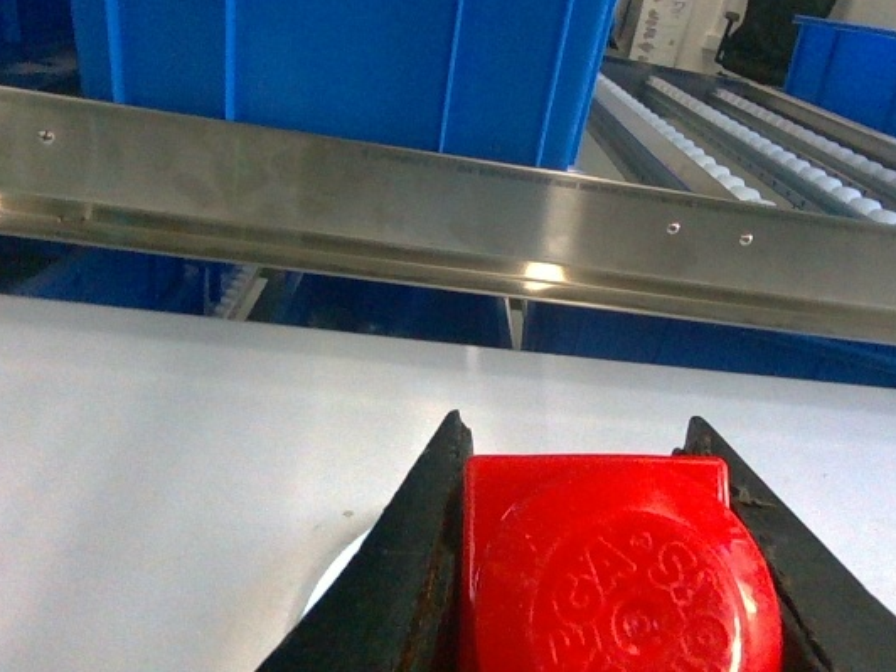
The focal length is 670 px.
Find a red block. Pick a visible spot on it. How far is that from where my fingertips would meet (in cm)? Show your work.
Where the fingertips would meet: at (571, 435), depth ~ 10.1 cm
Red block: at (612, 573), depth ~ 6.3 cm
Forward = object depth - fingertip depth = 6.3 - 10.1 = -3.8 cm
Right of the fingertips ~ 0.1 cm
Down from the fingertips ~ 0.5 cm
Straight-line distance = sqrt(forward**2 + right**2 + down**2) = sqrt((-3.8)**2 + 0.1**2 + 0.5**2) = 3.8 cm
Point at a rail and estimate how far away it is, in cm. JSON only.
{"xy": [470, 224], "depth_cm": 46.0}
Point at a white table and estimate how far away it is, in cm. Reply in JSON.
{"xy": [167, 453], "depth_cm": 42.3}
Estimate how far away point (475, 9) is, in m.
0.403
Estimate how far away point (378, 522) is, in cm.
7.1
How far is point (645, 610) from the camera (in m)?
0.061
